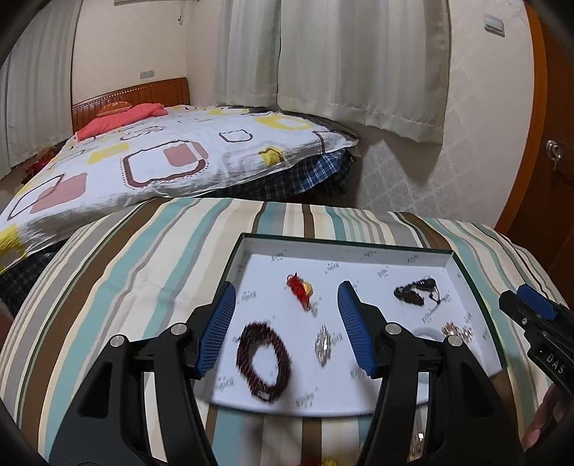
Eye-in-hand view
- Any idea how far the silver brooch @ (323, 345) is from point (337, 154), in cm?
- 76.6 cm
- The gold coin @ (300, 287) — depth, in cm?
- 25.0 cm
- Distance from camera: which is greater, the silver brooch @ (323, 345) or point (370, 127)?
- point (370, 127)
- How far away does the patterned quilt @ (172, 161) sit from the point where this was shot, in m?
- 0.551 m
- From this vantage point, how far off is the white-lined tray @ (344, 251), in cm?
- 29.2 cm
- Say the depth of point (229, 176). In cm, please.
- 60.5 cm
